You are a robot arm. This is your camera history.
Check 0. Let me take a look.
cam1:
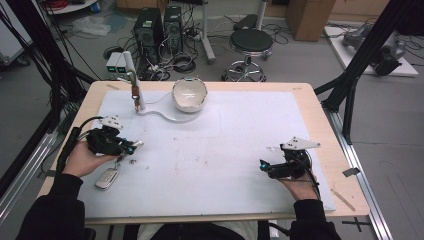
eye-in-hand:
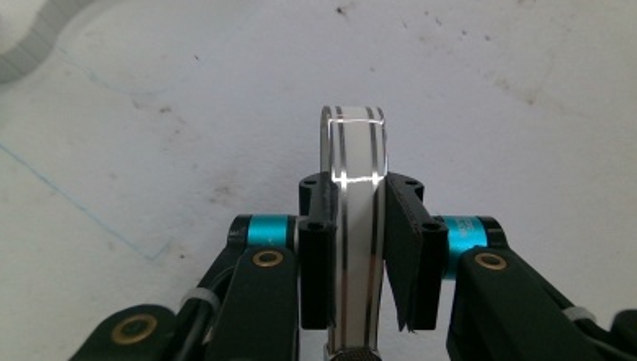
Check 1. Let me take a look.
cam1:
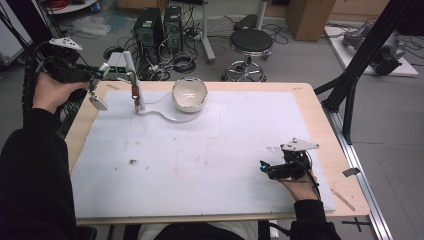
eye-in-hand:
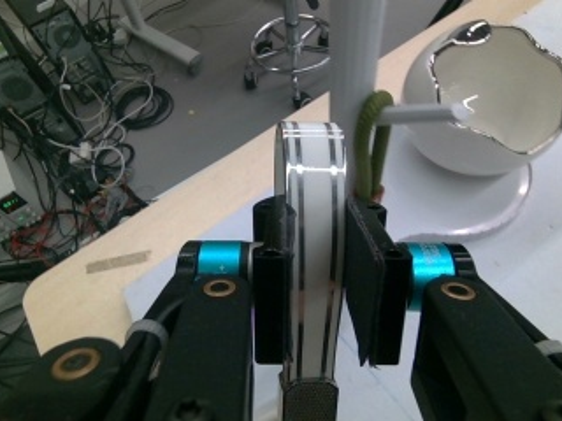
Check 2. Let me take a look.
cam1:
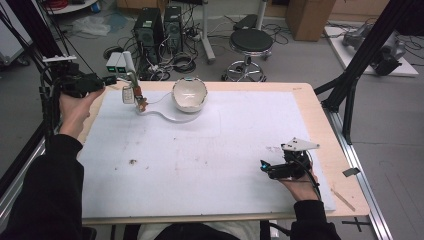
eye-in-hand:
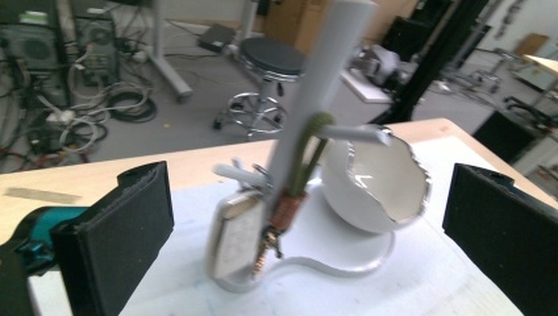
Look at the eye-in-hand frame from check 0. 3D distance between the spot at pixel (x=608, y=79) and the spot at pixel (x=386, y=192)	194 mm
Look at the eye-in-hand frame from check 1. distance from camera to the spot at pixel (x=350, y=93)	160 mm
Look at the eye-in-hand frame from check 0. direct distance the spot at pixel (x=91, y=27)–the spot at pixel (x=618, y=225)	296 mm
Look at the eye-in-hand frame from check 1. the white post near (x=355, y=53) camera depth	144 mm
